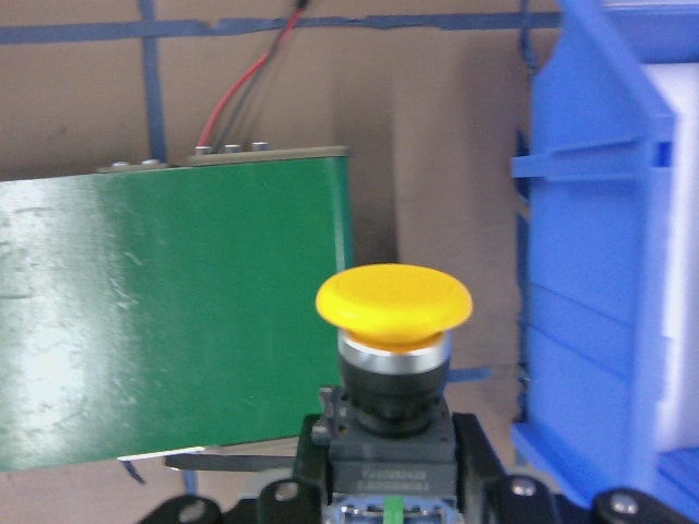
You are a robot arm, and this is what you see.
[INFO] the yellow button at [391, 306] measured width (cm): 4
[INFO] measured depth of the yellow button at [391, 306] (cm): 13
